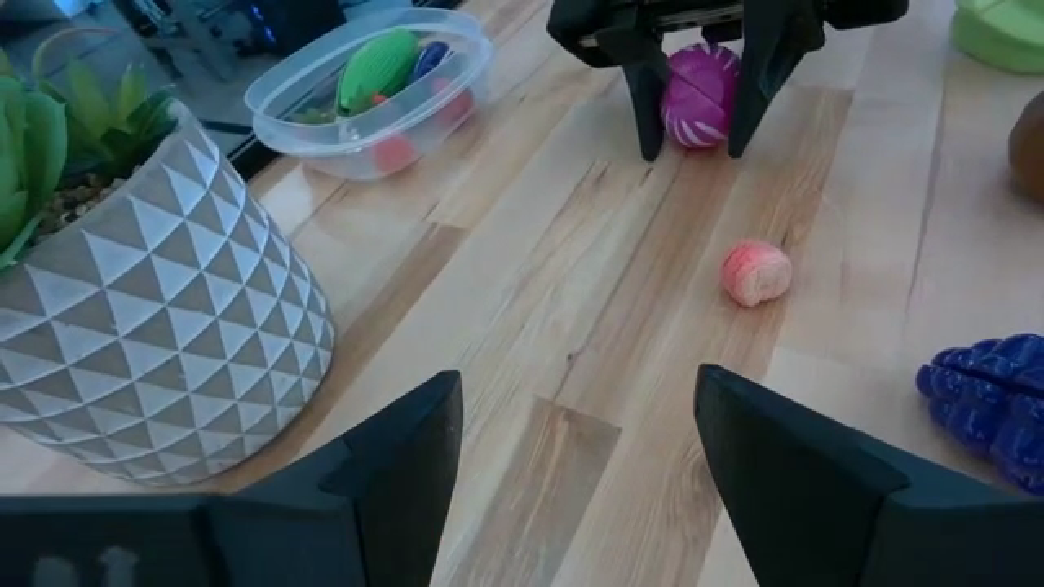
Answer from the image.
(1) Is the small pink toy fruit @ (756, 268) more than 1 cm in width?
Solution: Yes
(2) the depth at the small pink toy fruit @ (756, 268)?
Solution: 0.222 m
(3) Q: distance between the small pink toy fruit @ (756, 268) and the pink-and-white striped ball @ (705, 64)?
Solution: 0.133 m
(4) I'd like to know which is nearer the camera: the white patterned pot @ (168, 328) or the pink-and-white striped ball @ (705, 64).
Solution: The white patterned pot
